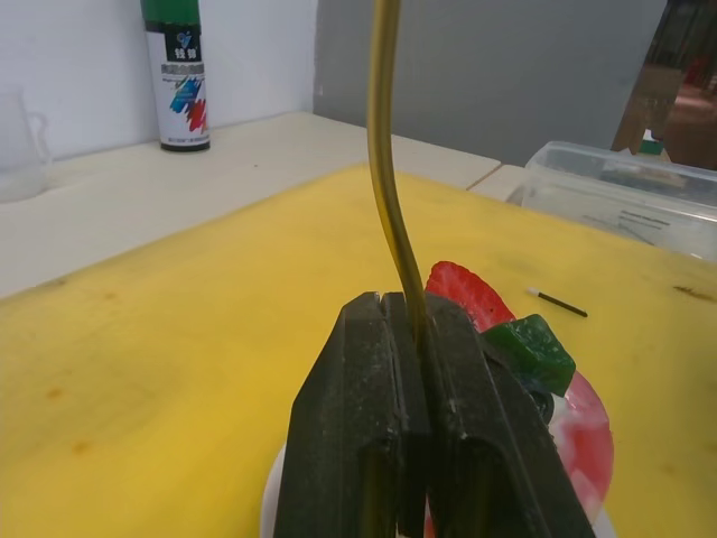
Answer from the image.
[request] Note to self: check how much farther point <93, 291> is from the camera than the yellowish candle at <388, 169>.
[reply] roughly 19.4 cm
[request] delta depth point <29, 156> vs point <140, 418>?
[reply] roughly 21.5 cm
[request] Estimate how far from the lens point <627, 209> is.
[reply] roughly 46.4 cm
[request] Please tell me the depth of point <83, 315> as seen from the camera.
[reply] roughly 24.4 cm
